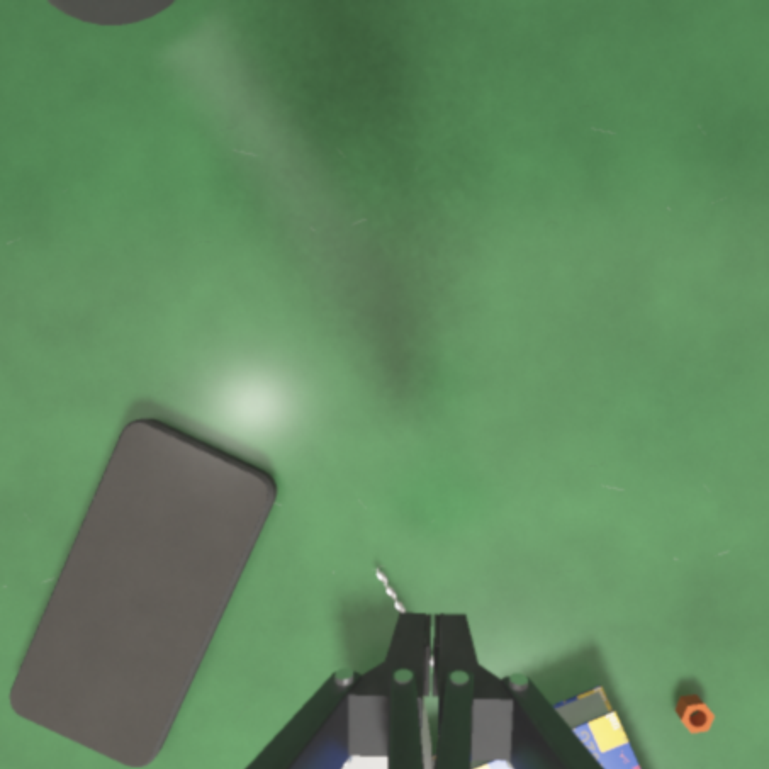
Expressed in the hand's own frame, the displacement to the nut at (698, 718) is 12.2 centimeters right, 7.3 centimeters down and 5.4 centimeters forward.
Relative to the gripper, pixel (55, 454) is on the left.
The horizontal and vertical correction to target pixel (632, 95) is 8.6 centimeters right and 20.6 centimeters up.
For the fingers to line up with the phone at (143, 591), the hand should shift 13.2 centimeters left.
Pixel (684, 690) sits 14.4 centimeters from the gripper's fingertips.
Projected onto the approach axis, the distance from the fingertips to the phone at (143, 591) comes to 5.3 centimeters.
Moving straight along its axis, the tool tip reaches the level of pixel (632, 95) after 6.8 centimeters.
